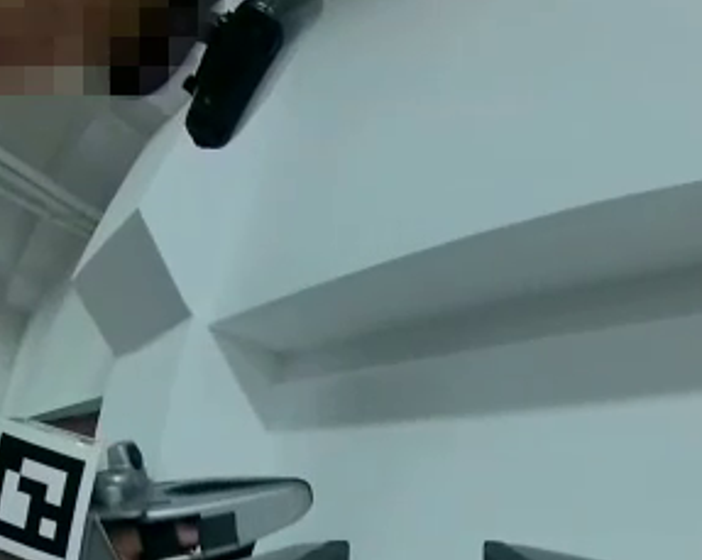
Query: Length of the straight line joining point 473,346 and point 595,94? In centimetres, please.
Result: About 34.9 cm apart.
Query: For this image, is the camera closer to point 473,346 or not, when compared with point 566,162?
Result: Nope.
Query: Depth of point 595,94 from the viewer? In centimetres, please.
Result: 36.8 cm.
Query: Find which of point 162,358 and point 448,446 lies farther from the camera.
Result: I'd go with point 162,358.
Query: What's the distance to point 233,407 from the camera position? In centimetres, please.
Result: About 61.2 cm.
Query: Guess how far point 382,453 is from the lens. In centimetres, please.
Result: The depth is 46.6 cm.
